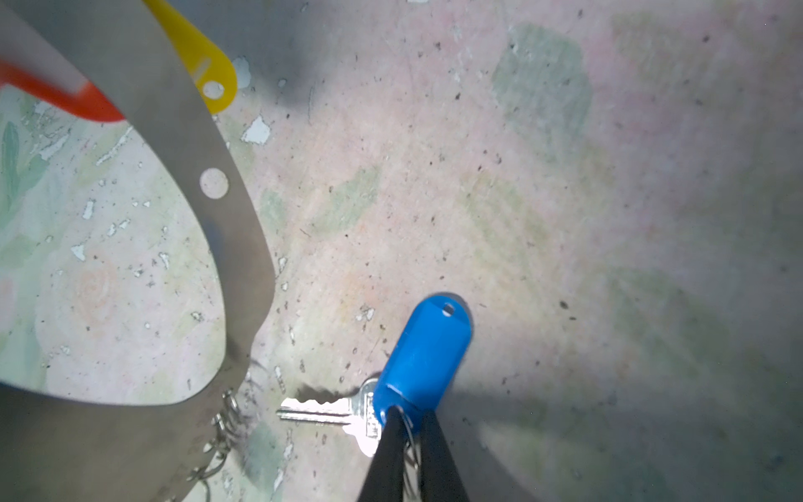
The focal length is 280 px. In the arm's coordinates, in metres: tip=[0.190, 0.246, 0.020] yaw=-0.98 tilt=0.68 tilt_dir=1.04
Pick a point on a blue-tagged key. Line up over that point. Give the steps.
Blue-tagged key: pixel (423, 356)
Where the gripper would land: (405, 424)
Gap right in the image: about 0.007 m
Gap up in the image: about 0.021 m
Image right, in the arm's axes = (cos(yaw), sin(yaw)) = (cos(-0.98), sin(-0.98)) = (0.557, -0.830)
Image up, in the arm's axes = (-sin(yaw), cos(yaw)) = (0.830, 0.557)
Move = gap right * image right + gap up * image up = 0.007 * (0.557, -0.830) + 0.021 * (0.830, 0.557) = (0.021, 0.006) m
New position = tip + move = (0.190, 0.246) + (0.021, 0.006) = (0.211, 0.252) m
Distance to move = sqrt(0.021^2 + 0.006^2) = 0.022 m
Already lined up (within 0.02 m)? 0.022 >= 0.02, so no
